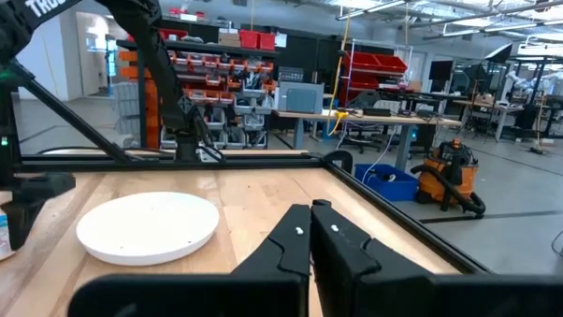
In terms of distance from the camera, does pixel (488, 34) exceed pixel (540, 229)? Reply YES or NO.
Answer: YES
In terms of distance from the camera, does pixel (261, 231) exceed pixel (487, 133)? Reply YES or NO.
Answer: NO
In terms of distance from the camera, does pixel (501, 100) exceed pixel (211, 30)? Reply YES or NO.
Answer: YES
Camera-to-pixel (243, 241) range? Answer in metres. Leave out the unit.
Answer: 0.46
